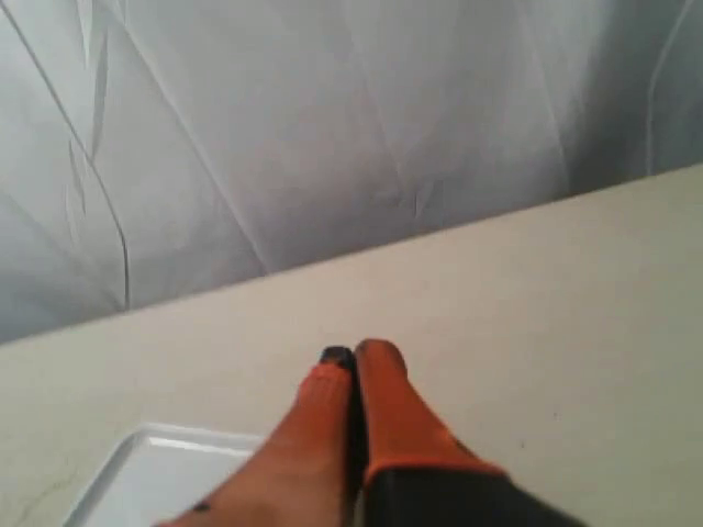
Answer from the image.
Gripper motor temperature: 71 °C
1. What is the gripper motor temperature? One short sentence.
The gripper motor temperature is 71 °C.
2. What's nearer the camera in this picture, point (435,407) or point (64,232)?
Point (435,407).
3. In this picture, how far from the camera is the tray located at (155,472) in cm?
50.8 cm.
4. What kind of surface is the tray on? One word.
Table
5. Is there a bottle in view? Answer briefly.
No, no bottle
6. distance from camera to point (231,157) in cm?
74.0 cm.
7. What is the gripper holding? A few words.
Nothing visible
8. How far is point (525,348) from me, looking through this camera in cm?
50.2 cm.
